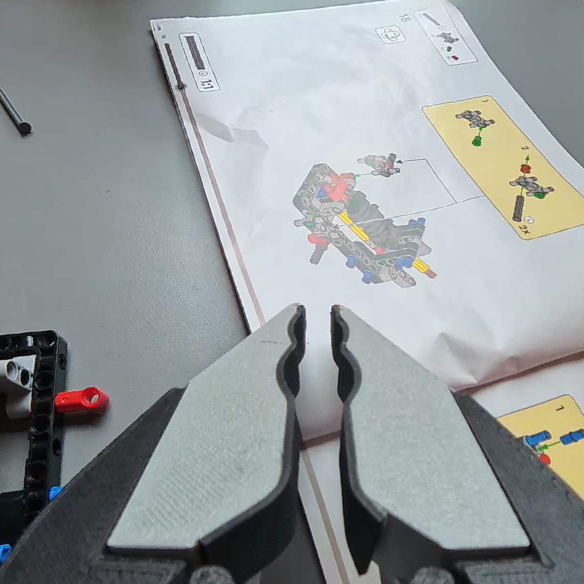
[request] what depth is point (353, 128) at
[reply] 24.2 cm.
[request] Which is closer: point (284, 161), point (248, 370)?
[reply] Point (248, 370).
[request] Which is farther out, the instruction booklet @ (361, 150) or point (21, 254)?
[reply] The instruction booklet @ (361, 150).
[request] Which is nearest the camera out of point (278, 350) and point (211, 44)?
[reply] Point (278, 350).
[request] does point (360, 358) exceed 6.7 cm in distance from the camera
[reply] Yep.
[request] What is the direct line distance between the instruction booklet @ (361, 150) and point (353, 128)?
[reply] 1.7 cm.
